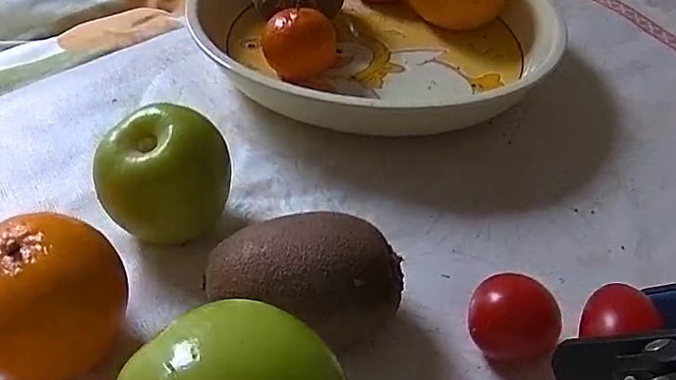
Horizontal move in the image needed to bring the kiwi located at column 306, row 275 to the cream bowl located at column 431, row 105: right.
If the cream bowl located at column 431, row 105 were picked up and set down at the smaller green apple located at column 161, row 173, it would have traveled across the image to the left.
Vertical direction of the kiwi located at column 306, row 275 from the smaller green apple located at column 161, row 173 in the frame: down
